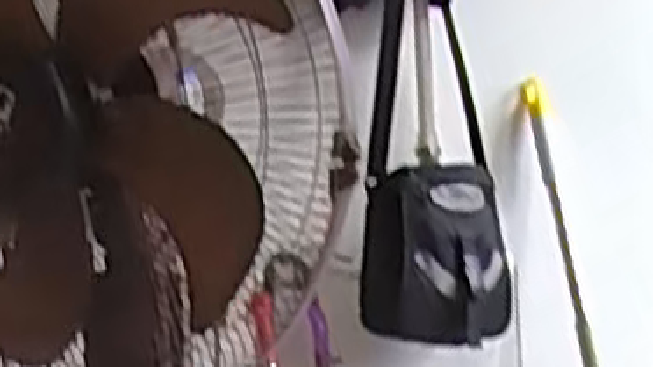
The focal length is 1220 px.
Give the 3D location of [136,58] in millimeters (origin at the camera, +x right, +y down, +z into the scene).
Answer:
(-141, -92, 894)

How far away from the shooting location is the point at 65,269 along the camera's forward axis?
1021 mm

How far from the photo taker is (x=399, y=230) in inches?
63.24

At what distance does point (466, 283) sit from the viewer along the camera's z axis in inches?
64.32

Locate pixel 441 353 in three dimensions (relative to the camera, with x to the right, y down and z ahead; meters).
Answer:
(0.162, 0.240, 1.732)

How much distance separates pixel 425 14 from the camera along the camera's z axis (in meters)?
1.708

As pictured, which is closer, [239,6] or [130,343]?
[239,6]

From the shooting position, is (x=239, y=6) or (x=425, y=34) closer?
(x=239, y=6)

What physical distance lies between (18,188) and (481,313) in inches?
34.27

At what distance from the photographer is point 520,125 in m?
1.780

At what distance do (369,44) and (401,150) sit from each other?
151 mm

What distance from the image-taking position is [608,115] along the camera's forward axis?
73.92 inches

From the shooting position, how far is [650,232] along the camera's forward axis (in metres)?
1.867

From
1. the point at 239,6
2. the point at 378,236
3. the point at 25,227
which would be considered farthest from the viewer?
the point at 378,236

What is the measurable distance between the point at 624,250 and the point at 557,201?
151 mm

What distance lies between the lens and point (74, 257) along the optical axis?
1.010 meters

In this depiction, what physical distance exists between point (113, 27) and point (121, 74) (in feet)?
0.146

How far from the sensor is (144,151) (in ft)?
2.991

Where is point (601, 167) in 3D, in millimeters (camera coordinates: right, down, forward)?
(417, -24, 1865)

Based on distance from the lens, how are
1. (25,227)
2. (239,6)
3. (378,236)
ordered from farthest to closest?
(378,236)
(25,227)
(239,6)

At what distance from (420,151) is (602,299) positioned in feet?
1.183

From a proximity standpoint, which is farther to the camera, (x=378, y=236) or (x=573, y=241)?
(x=573, y=241)

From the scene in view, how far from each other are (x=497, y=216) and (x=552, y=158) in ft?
0.465
